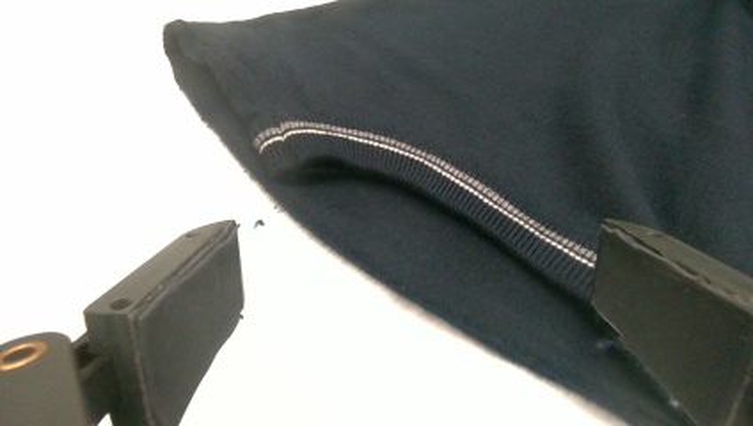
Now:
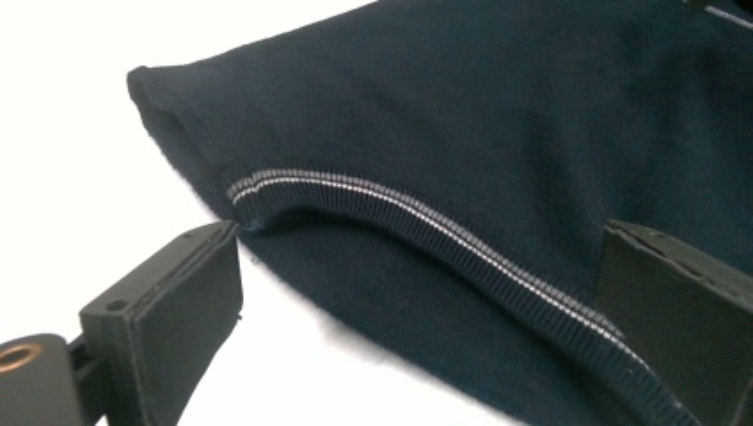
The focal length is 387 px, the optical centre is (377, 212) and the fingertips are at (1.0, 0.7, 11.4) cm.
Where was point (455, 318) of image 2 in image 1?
[478, 274]
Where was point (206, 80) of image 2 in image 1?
[240, 37]
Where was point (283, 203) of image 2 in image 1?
[310, 152]
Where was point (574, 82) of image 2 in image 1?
[606, 64]
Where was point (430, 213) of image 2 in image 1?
[456, 173]
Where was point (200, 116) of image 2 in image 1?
[232, 68]
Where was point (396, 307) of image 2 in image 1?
[419, 260]
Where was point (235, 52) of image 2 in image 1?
[267, 17]
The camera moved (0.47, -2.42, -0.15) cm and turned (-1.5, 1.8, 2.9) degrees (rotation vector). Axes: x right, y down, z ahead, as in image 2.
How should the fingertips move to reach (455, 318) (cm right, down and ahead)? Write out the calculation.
Same point in image 1: (478, 274)
Lens distortion: small
Corrected for the turn = (478, 274) rotated by (1.5, -1.8, -2.9) degrees = (467, 258)
Disparity in y = 258 - 318 = -60 px
Pixels from centre = 258 - 212 = 46 px
Depth = (focal length × move down - pixels from centre × move ahead) / disparity = (387 × (-2.42) - 46 × (-0.15)) / (-60) = (-936.54 - (-6.9)) / (-60) = -929.64 / (-60) = 15.5 cm
Right of the camera = (x - centre x) × depth / focal length = (455 - 377) × 15.5 / 387 = 3.1 cm
Down from the camera = (y - centre y) × depth / focal length = (318 - 212) × 15.5 / 387 = 4.2 cm
From the fingertips = (right, down, depth) - fingertips = (3.1, 4.2, 15.5) - (1.0, 0.7, 11.4) = (2.1, 3.5, 4.1) cm
Between the fingers? no
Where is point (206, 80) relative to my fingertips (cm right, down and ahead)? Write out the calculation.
Same point in image 1: (240, 37)
Lens distortion: small
Corrected for the turn = (240, 37) rotated by (1.5, -1.8, -2.9) degrees = (215, 30)
Disparity in y = 30 - 80 = -50 px
Pixels from centre = 30 - 212 = -182 px
Depth = (focal length × move down - pixels from centre × move ahead) / disparity = (387 × (-2.42) - (-182) × (-0.15)) / (-50) = (-936.54 - 27.3) / (-50) = -963.84 / (-50) = 19.3 cm
Right of the camera = (x - centre x) × depth / focal length = (206 - 377) × 19.3 / 387 = -8.5 cm
Down from the camera = (y - centre y) × depth / focal length = (80 - 212) × 19.3 / 387 = -6.6 cm
From the fingertips = (right, down, depth) - fingertips = (-8.5, -6.6, 19.3) - (1.0, 0.7, 11.4) = (-9.5, -7.3, 7.9) cm
Between the fingers? no
